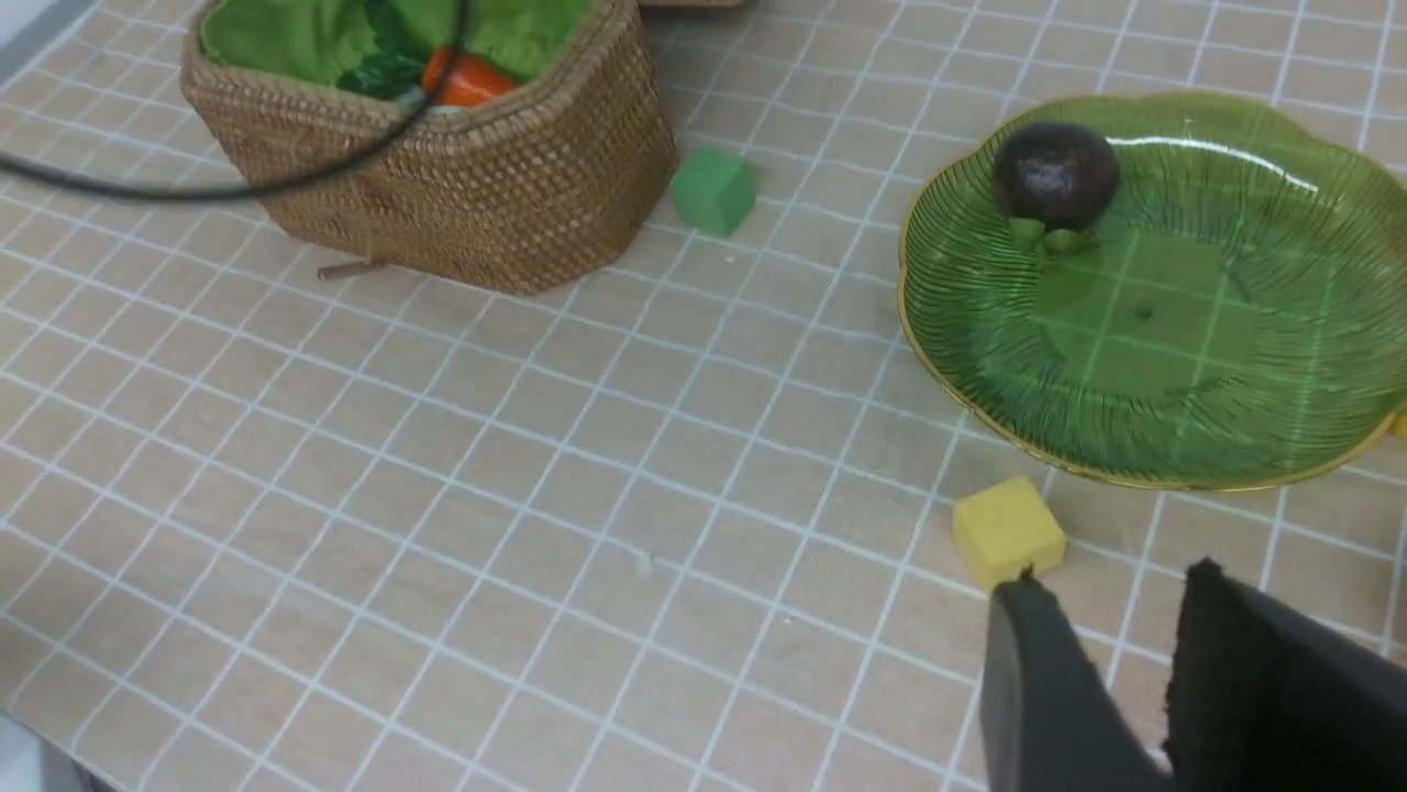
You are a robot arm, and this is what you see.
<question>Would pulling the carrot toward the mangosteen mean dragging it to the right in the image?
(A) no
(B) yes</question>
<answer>B</answer>
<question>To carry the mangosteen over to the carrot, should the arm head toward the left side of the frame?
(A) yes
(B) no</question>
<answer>A</answer>
